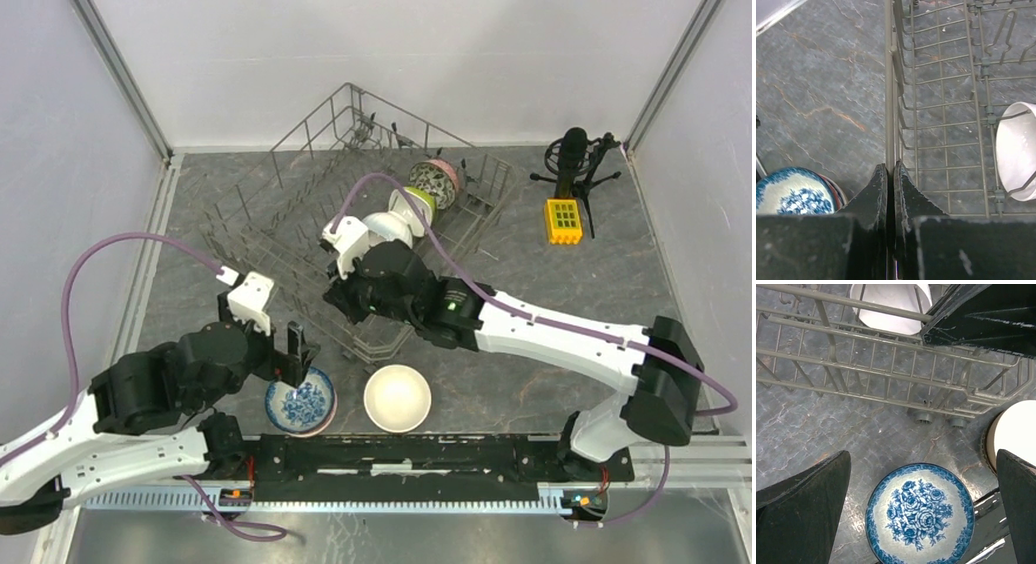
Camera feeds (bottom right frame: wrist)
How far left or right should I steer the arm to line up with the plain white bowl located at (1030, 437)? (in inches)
The off-center distance of the plain white bowl located at (1030, 437) from the gripper centerline is 5.8 inches right.
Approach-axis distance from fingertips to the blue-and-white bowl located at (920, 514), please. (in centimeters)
The remaining forward travel before the fingers are even with the blue-and-white bowl located at (920, 514) is 3.3 centimeters.
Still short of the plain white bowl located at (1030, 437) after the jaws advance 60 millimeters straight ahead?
yes
